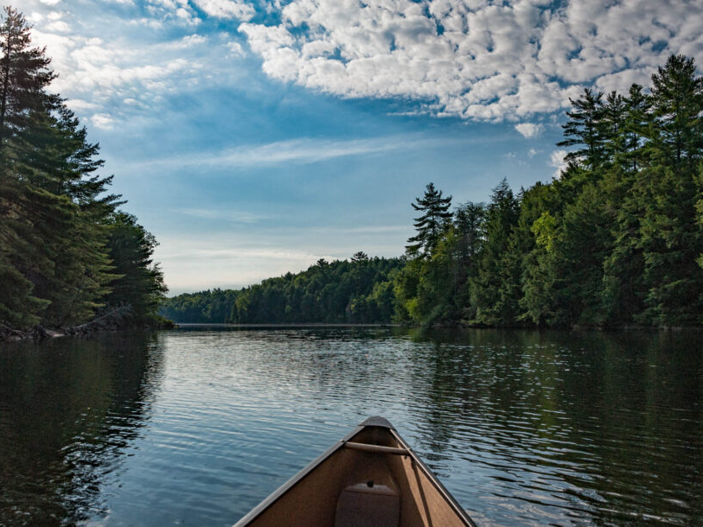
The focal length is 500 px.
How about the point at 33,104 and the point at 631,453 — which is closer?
the point at 631,453

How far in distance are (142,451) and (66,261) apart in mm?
45669

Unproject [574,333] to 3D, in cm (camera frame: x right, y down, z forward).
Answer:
(2566, 815, 5932)

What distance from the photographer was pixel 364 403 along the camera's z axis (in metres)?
16.6

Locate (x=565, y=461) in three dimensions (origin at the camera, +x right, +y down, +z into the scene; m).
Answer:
(4.21, 3.92, 10.12)

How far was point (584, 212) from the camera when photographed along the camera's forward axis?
7148cm

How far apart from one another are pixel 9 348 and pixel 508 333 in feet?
174

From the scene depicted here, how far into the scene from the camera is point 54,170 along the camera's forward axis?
3975cm

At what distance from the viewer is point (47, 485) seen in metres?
8.16

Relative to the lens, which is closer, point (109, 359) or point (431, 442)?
point (431, 442)

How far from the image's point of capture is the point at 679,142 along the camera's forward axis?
6168 cm

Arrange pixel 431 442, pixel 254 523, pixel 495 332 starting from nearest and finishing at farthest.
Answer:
pixel 254 523
pixel 431 442
pixel 495 332

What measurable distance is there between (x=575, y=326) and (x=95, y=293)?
208ft

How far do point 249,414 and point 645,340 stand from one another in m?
39.8

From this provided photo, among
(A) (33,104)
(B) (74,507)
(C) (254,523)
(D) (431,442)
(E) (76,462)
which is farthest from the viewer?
(A) (33,104)

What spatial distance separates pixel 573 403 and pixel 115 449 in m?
13.5

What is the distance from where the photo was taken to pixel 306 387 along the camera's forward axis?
20052 mm

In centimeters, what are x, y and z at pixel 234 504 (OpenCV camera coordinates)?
(-180, 370, 759)

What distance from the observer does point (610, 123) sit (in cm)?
8187

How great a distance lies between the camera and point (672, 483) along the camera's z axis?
8769 millimetres

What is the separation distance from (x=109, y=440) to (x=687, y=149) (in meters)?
68.5

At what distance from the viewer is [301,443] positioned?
11.4m
